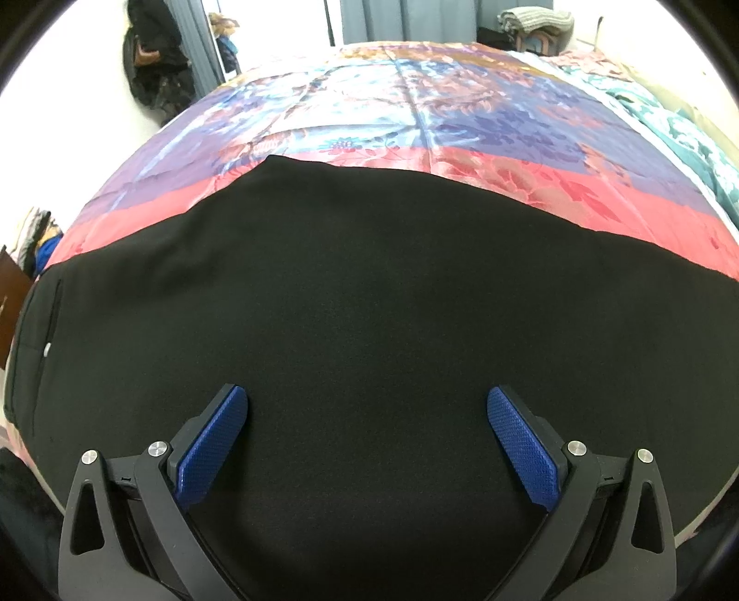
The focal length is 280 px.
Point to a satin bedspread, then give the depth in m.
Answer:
(415, 106), 0.321 m

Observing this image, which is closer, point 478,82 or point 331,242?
point 331,242

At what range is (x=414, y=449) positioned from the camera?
9.3 centimetres

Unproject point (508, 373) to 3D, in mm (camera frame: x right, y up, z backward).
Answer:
(59, -27, -105)

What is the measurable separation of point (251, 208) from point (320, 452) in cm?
14.8

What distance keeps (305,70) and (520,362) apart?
887 mm

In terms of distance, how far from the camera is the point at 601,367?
0.323 ft

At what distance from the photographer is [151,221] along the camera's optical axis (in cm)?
23.6

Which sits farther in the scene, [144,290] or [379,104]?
[379,104]

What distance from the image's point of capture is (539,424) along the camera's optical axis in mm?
74

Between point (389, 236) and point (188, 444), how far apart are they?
12.9 centimetres

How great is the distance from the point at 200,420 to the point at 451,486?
3.53 inches

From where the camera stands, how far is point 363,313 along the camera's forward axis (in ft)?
0.41

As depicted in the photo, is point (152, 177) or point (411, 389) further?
point (152, 177)

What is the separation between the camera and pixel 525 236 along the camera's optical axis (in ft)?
0.46

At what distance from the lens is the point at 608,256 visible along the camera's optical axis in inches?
5.16

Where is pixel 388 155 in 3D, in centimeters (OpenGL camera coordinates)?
(2.1, 13.9, -23.4)

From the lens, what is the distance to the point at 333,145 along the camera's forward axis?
25.7cm

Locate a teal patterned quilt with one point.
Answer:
(684, 133)
